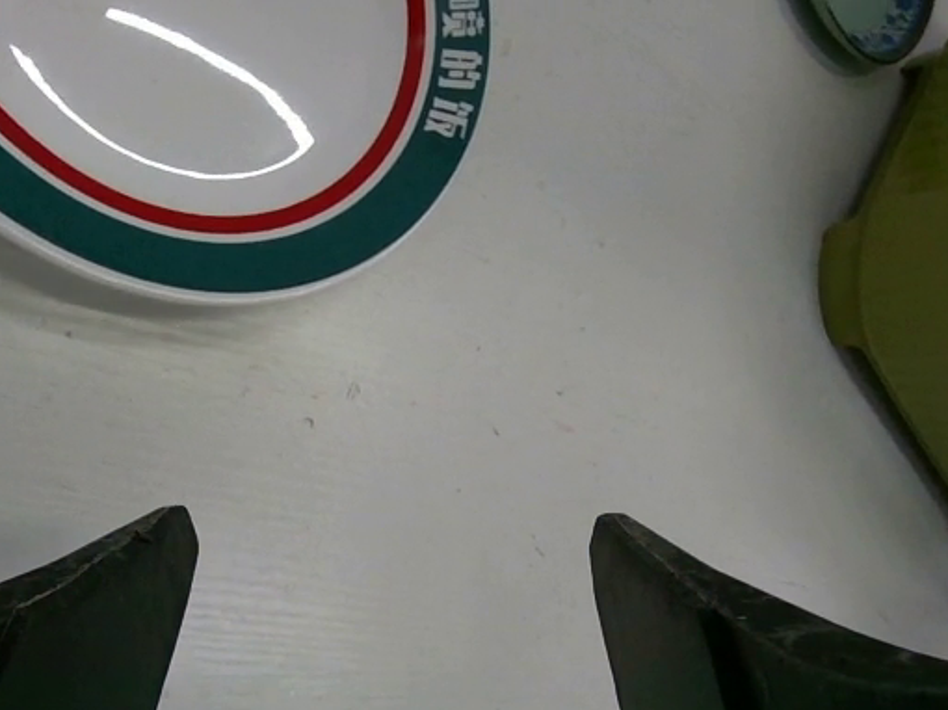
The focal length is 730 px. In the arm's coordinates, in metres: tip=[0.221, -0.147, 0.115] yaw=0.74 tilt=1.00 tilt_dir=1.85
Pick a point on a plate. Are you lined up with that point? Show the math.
Plate: pixel (183, 145)
Going straight down, the gripper lands at: (220, 489)
Error right in the picture ≈ -0.013 m
Error up in the picture ≈ 0.106 m
Picture right, in the arm's axes = (cos(yaw), sin(yaw)) = (cos(0.74), sin(0.74)) = (0.738, 0.674)
Picture up, in the arm's axes = (-sin(yaw), cos(yaw)) = (-0.674, 0.738)
Move = error right * picture right + error up * picture up = -0.013 * (0.738, 0.674) + 0.106 * (-0.674, 0.738) = (-0.081, 0.069) m
Goal = tip + move = (0.221, -0.147) + (-0.081, 0.069) = (0.140, -0.078) m
Distance to move = sqrt((-0.081)^2 + 0.069^2) = 0.106 m
Lined up (within 0.02 m)? 0.106 >= 0.02, so no
